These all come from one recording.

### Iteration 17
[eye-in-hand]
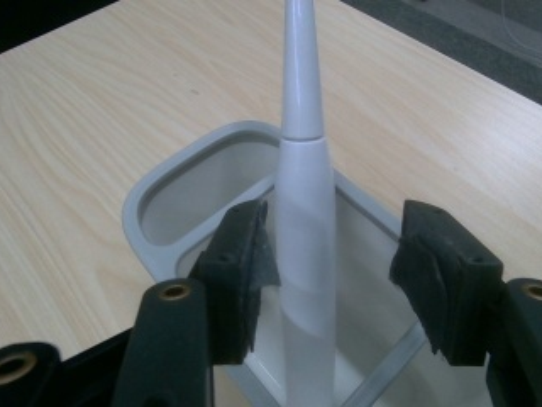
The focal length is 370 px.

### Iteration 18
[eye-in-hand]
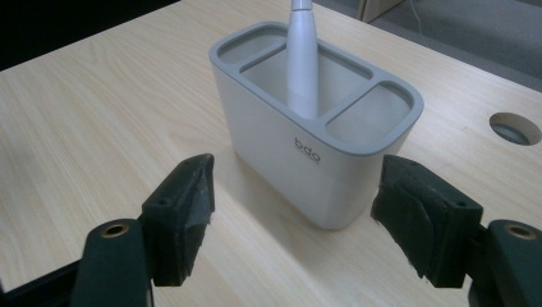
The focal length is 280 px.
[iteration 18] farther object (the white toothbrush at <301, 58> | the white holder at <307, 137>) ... white toothbrush
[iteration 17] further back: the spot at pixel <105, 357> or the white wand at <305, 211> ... white wand at <305, 211>
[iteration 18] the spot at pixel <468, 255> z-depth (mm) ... 68
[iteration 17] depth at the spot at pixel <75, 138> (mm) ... 316
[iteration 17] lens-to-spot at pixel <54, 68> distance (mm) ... 367
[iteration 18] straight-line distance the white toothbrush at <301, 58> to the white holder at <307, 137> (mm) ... 71
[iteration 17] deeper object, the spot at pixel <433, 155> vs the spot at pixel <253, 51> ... spot at pixel <253, 51>
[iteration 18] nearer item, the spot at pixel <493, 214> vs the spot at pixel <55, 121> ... spot at pixel <493, 214>
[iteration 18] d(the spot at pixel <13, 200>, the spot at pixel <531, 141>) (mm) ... 538
